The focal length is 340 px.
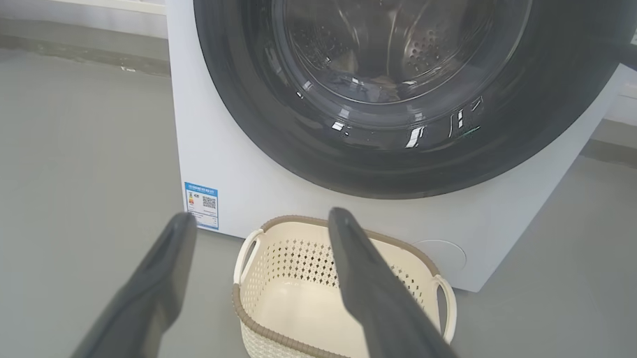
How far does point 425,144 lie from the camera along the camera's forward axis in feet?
1.611

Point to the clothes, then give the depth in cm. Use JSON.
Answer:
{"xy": [372, 86], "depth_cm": 51.5}

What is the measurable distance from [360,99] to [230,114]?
19.6cm

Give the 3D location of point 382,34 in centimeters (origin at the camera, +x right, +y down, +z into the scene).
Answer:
(8.6, -19.6, 47.7)

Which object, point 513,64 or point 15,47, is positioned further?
point 15,47

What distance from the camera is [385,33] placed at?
47.6cm

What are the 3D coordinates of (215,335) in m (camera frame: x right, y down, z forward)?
(-0.169, 0.260, 0.540)

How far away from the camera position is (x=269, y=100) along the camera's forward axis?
48.5 cm

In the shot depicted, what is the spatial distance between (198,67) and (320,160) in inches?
9.07

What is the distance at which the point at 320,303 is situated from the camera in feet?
2.076

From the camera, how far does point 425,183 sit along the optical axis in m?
0.501

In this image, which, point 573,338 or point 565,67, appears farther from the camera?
point 573,338

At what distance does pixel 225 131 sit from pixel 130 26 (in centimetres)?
127.4

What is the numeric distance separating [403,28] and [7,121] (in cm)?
119.3

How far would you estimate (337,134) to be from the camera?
0.509 m

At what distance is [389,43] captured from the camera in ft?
1.582

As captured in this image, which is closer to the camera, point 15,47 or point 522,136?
point 522,136

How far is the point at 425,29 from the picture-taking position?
18.21 inches
